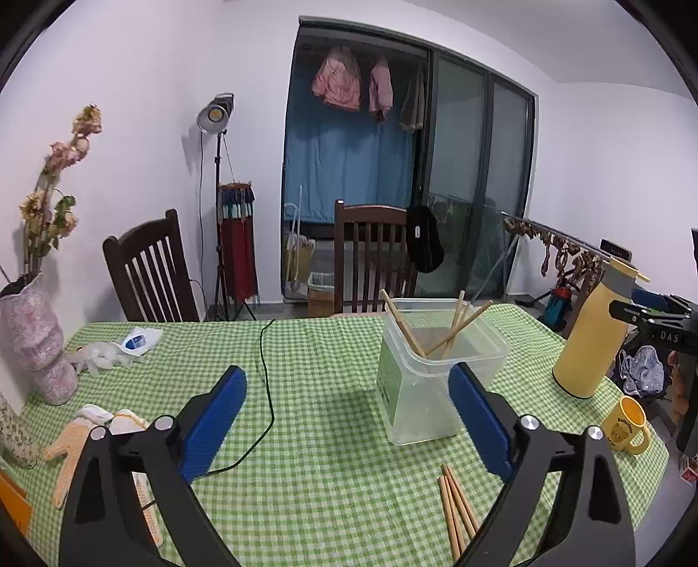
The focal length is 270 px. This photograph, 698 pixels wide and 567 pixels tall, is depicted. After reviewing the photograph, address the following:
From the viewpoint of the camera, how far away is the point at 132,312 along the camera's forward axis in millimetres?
524

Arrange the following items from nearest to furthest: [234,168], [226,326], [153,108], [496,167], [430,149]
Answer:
[226,326] → [153,108] → [234,168] → [430,149] → [496,167]

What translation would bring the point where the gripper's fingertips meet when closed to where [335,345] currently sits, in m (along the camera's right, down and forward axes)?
(-0.022, 0.073, 0.431)

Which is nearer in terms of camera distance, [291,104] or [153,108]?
[153,108]

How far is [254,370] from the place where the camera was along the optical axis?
0.464 meters

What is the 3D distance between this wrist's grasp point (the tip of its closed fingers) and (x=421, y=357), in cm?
17.1

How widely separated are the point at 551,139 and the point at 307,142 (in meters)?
2.693

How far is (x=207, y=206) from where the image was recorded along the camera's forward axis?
141.3 cm

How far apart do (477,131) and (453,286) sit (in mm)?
1536

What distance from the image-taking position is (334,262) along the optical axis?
1147 mm

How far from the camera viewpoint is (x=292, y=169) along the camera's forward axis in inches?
107.49

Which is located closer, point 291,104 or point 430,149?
point 430,149

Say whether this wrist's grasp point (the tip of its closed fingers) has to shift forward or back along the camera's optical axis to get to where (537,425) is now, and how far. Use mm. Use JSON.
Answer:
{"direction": "back", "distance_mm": 70}

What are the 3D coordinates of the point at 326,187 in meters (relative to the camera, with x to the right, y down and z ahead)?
(-0.224, -1.222, 2.899)

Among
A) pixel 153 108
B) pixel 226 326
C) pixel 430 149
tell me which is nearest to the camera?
pixel 226 326

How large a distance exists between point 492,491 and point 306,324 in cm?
51.3

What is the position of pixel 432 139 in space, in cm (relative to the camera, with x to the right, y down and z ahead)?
(67.5, -120.8, 176.6)

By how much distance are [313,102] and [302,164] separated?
74.0cm

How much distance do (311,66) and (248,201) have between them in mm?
1947

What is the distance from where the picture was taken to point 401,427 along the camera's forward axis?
327 mm

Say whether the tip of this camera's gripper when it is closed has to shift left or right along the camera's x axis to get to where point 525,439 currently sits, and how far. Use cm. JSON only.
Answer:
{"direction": "right", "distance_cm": 5.4}

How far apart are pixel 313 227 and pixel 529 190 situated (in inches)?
95.89

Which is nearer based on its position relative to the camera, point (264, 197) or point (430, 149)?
point (264, 197)

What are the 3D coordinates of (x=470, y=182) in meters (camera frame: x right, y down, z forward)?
(1.102, -0.988, 2.047)

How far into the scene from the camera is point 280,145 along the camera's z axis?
152.1 cm

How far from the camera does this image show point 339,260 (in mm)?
1137

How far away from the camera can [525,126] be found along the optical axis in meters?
1.835
